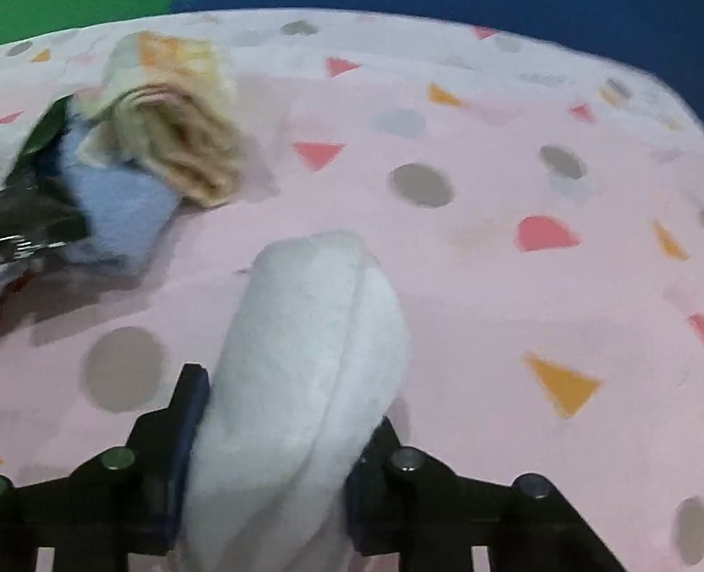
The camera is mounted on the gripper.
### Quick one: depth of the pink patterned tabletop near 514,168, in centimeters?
It's about 22.1 centimeters away.

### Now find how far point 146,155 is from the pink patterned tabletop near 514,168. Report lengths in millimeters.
It comes to 186 millimeters.

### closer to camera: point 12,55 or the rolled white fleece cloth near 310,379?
Going with the rolled white fleece cloth near 310,379.

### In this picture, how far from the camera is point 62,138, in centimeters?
It's about 13.9 centimeters away.

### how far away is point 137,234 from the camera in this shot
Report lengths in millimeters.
Roughly 141 millimeters.

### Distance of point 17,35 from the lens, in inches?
I'd estimate 12.2 inches.

